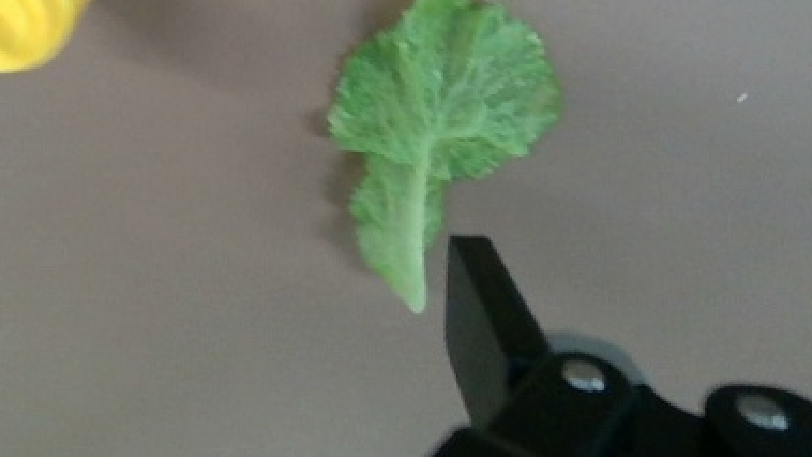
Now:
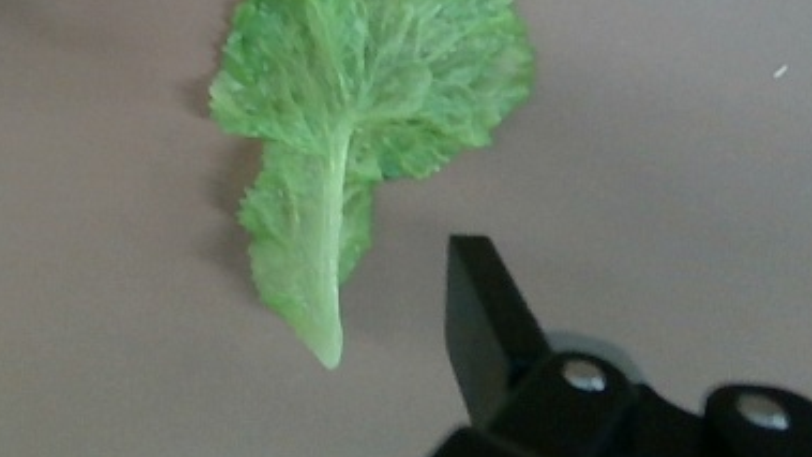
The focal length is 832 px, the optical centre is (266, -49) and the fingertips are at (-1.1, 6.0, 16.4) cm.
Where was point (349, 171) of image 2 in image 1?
[428, 174]
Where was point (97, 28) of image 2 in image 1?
[246, 76]
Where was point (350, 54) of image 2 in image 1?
[429, 94]
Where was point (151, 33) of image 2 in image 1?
[284, 78]
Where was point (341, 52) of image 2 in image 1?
[424, 92]
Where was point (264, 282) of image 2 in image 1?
[368, 253]
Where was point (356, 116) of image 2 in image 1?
[434, 137]
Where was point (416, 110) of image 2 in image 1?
[476, 132]
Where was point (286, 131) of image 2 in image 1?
[384, 148]
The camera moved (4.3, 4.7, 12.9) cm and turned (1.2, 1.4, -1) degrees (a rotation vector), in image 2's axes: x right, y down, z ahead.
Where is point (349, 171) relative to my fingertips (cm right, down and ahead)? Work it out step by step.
In image 1: (428, 174)
Lens distortion: small
Corrected for the turn = (428, 174) rotated by (-1.2, -1.4, 1) degrees = (404, 194)
Shift in x = 404 - 349 = 55 px
Pixels from centre = 404 - 266 = 138 px
Depth = (focal length · move right - pixels from centre · move ahead) / shift = (832 · 4.3 - 138 · 12.9) / 55 = (3577.6 - 1780.2) / 55 = 1797.4 / 55 = 32.7 cm
Right of the camera = (x - centre x) · depth / focal length = (349 - 266) · 32.7 / 832 = 3.3 cm
Down from the camera = (y - centre y) · depth / focal length = (171 - (-49)) · 32.7 / 832 = 8.6 cm
Offset = (right, down, depth) - fingertips = (3.3, 8.6, 32.7) - (-1.1, 6.0, 16.4) = (4.4, 2.6, 16.3) cm
Between the fingers? no
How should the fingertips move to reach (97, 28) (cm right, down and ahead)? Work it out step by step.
In image 1: (246, 76)
Lens distortion: small
Corrected for the turn = (246, 76) rotated by (-1.2, -1.4, 1) degrees = (223, 93)
Shift in x = 223 - 97 = 126 px
Pixels from centre = 223 - 266 = -43 px
Depth = (focal length · move right - pixels from centre · move ahead) / shift = (832 · 4.3 - (-43) · 12.9) / 126 = (3577.6 - (-554.7)) / 126 = 4132.3 / 126 = 32.8 cm
Right of the camera = (x - centre x) · depth / focal length = (97 - 266) · 32.8 / 832 = -6.7 cm
Down from the camera = (y - centre y) · depth / focal length = (28 - (-49)) · 32.8 / 832 = 3.0 cm
Offset = (right, down, depth) - fingertips = (-6.7, 3.0, 32.8) - (-1.1, 6.0, 16.4) = (-5.6, -3.0, 16.4) cm
Between the fingers? no
